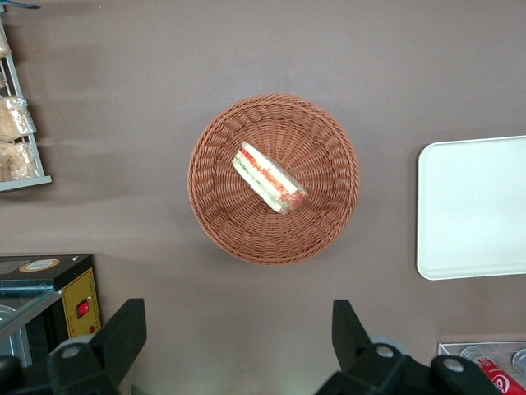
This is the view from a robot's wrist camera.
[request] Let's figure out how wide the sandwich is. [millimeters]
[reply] 54
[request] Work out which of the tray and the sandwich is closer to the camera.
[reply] sandwich
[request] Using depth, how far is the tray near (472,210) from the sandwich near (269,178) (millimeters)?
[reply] 405
